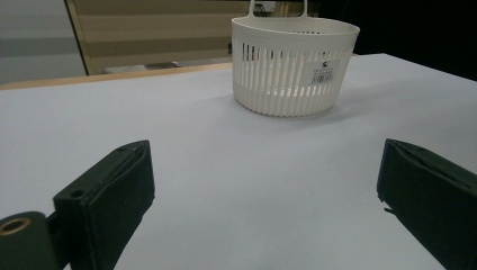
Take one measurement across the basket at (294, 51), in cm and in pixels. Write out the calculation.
True span ≈ 13.8 cm
Edges: (233, 58), (349, 58)
Span in the image = 349 - 233 = 116 px
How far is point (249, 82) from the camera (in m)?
0.296
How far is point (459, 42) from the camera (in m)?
0.799
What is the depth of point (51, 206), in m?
0.177
